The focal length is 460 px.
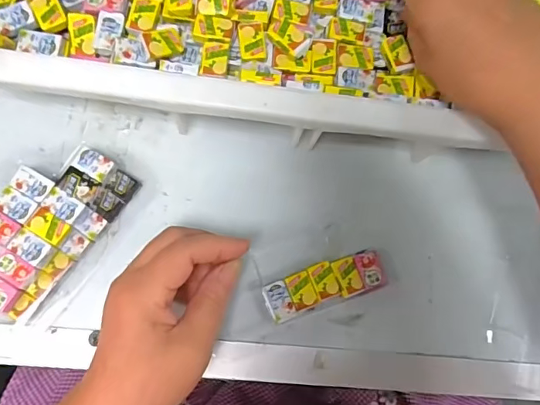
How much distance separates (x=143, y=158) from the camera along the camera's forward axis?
33.7 centimetres

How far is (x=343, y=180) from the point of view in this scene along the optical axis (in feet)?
1.116

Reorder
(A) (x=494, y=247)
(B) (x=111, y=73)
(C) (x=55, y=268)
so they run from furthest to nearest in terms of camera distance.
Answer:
1. (A) (x=494, y=247)
2. (C) (x=55, y=268)
3. (B) (x=111, y=73)

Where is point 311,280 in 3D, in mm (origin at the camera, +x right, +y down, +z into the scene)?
(29, 54, 319)

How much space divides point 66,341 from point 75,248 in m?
0.062

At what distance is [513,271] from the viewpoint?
342mm

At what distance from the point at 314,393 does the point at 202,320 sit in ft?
0.618

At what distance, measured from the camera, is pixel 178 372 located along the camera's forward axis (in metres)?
0.253

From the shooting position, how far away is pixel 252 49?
29.7 centimetres

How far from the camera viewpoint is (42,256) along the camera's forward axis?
29.6cm

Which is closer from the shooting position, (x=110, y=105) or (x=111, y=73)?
(x=111, y=73)

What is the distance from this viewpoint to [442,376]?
31.9cm

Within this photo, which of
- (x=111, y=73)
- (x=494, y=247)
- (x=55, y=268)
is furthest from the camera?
(x=494, y=247)

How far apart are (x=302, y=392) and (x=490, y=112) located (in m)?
0.276

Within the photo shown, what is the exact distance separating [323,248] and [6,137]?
0.792ft

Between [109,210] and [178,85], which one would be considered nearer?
[178,85]

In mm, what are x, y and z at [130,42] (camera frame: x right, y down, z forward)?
(-86, -99, 286)

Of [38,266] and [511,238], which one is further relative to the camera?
[511,238]

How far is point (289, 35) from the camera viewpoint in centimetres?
30.2

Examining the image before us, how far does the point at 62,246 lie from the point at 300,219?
164 millimetres

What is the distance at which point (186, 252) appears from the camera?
261mm

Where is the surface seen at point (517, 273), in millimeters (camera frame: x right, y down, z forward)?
(183, 52, 342)

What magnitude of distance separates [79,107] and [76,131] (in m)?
0.019
